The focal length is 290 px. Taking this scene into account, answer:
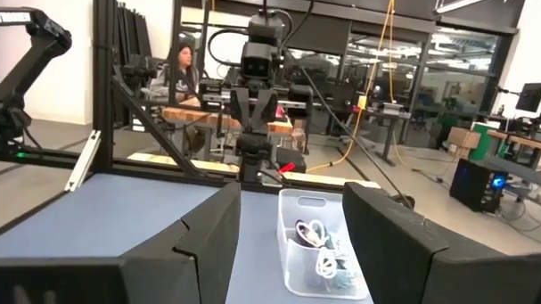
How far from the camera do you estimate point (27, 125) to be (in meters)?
0.720

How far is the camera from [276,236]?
0.535 meters

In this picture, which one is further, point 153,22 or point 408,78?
point 408,78

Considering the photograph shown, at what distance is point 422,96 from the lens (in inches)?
187.45

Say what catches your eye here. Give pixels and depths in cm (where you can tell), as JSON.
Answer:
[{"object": "white cables", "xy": [324, 257]}, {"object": "box", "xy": [320, 204], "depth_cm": 56.1}]

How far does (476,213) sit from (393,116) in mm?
1783

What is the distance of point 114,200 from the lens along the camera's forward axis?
583 millimetres

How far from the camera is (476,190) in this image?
9.833 ft

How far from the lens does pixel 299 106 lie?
487 millimetres

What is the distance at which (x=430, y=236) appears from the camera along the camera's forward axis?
0.066 metres

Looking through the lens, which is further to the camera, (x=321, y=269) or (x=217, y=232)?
(x=321, y=269)

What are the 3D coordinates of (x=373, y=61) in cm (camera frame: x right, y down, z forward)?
(163.7, -144.1, 454.1)

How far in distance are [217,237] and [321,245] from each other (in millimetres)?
471

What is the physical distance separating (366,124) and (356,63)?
0.982m

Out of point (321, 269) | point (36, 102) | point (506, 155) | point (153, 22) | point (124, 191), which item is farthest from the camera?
point (153, 22)

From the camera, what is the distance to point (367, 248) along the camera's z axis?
89 mm

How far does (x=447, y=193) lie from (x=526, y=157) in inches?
34.33

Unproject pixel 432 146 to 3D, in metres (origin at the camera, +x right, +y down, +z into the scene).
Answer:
(2.839, -0.095, 5.026)
